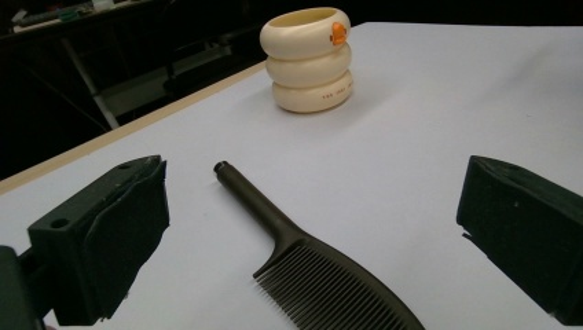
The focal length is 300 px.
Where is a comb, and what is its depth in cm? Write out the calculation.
Position in the image: (323, 274)
Edges: (276, 303), (323, 242)
Span in pixels = √((323 - 276)² + (303 - 242)²) = 77 px
Real span ≈ 4.6 cm
Distance from the camera = focal length × real span / span in pixels = 300 × 4.6 / 77 = 17.9 cm
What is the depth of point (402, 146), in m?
0.280
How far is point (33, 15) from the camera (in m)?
1.191
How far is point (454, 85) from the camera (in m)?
0.357
